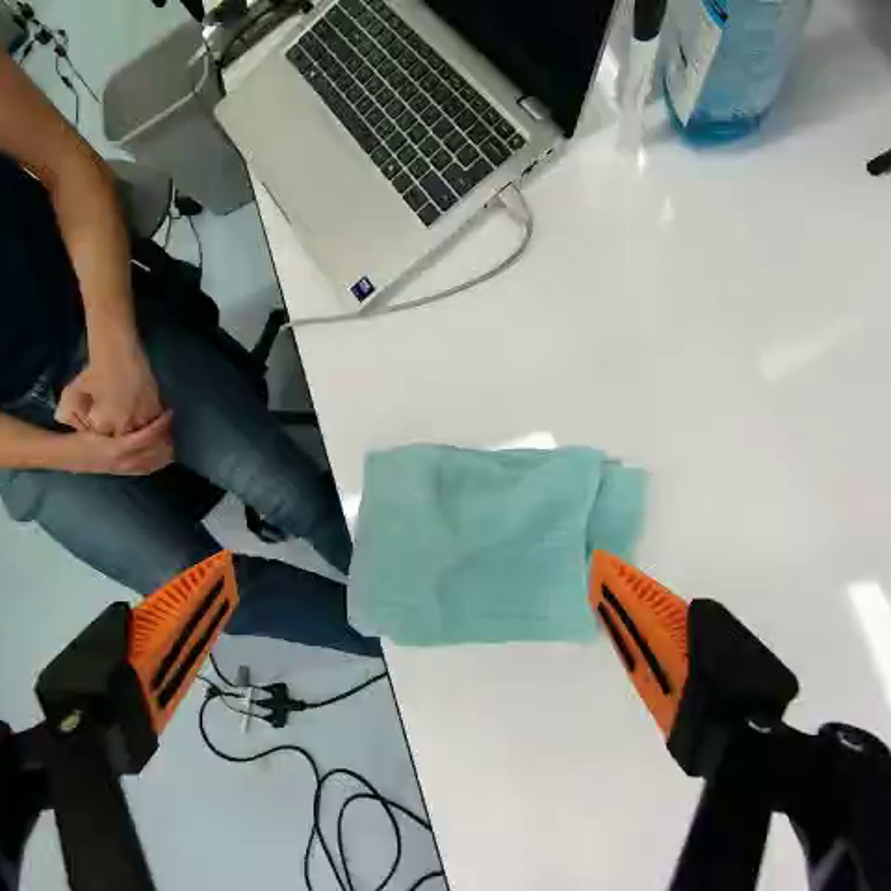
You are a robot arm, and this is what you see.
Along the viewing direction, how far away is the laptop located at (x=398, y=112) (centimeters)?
39.4 cm.

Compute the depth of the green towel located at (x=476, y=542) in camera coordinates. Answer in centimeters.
28.9 cm.

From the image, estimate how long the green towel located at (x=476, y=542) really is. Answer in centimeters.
19.4 cm.

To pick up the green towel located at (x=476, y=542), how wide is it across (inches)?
5.1 in.

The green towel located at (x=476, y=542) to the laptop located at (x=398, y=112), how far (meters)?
0.386 m.

